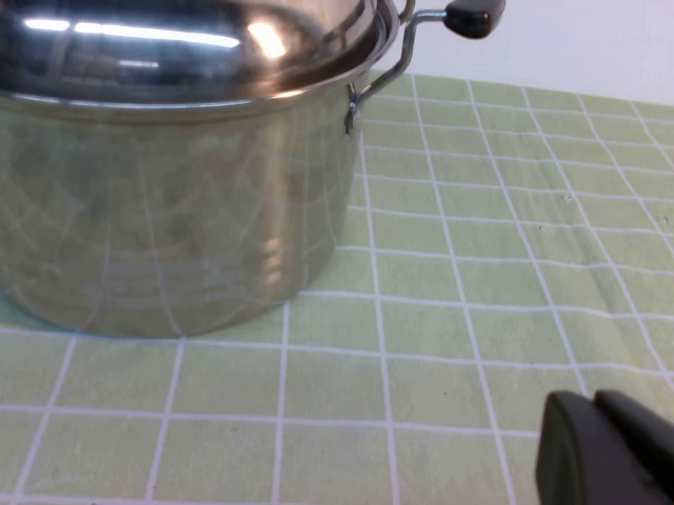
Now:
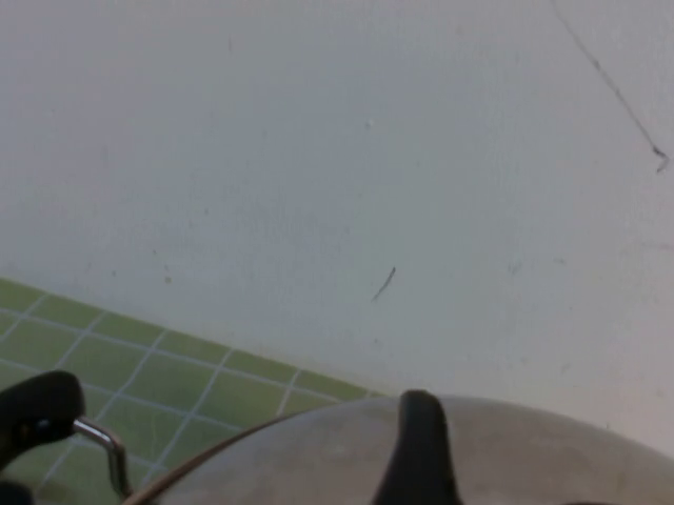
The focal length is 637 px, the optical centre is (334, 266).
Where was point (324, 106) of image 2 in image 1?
out of view
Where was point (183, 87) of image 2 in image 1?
out of view
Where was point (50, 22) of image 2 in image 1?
out of view
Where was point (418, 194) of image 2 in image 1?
out of view
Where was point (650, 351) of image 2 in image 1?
out of view
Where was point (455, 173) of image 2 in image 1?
out of view
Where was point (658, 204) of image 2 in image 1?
out of view
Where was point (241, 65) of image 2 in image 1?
out of view
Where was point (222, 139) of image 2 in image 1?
out of view
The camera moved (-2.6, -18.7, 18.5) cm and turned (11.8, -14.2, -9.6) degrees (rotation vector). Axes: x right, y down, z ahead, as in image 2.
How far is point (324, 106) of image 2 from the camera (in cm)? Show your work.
Same point in image 1: out of view, so can't triangulate
Estimated depth ≈ 33.2 cm
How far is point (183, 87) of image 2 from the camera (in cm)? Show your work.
Same point in image 1: out of view, so can't triangulate
Estimated depth ≈ 34.8 cm
